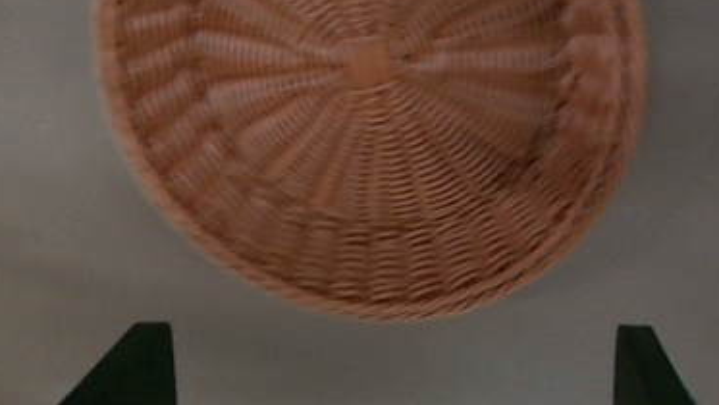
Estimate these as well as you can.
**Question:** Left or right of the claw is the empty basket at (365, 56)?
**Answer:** left

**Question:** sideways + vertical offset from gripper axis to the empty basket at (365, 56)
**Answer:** left 3.9 cm, up 2.8 cm

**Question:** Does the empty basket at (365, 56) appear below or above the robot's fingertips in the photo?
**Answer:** above

